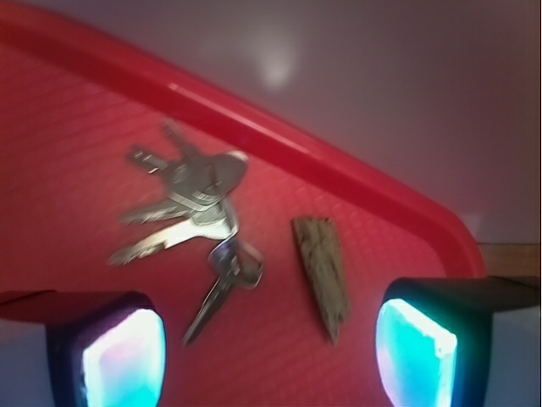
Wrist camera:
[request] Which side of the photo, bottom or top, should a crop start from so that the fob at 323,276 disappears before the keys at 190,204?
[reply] Bottom
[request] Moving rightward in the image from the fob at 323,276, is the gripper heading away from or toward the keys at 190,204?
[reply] Away from
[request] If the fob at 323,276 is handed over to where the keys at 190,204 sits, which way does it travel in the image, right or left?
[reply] Left
